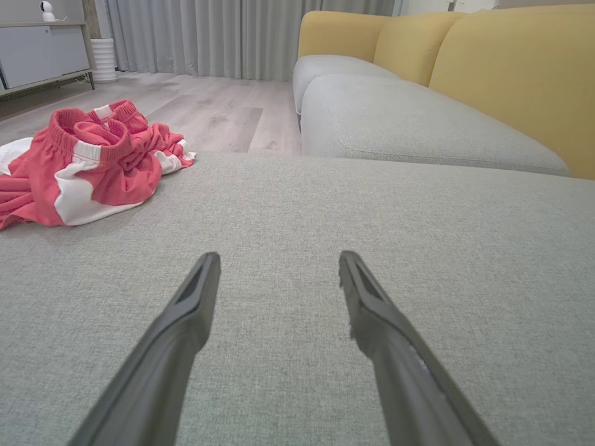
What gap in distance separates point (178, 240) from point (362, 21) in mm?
2849

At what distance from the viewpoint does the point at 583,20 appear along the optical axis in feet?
2.509

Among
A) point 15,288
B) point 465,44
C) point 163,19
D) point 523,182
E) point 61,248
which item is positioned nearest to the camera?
point 15,288

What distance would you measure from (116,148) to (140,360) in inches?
10.48

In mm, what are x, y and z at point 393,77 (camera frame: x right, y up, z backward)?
(520, 790, -1697)

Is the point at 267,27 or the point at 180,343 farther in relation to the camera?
the point at 267,27

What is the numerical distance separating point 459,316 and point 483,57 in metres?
1.279

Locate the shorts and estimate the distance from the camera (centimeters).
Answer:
(79, 173), 25.6 centimeters

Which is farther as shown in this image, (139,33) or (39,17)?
(139,33)

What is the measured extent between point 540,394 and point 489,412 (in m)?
0.038

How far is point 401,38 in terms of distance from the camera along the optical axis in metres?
1.982

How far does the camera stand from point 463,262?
259mm

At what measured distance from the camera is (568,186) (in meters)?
0.442

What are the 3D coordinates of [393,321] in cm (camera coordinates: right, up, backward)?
(2.3, -2.4, -7.4)

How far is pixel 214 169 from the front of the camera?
1.290 ft

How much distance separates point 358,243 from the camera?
0.883ft

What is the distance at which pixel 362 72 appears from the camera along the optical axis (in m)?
1.621

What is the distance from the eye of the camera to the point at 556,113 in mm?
798
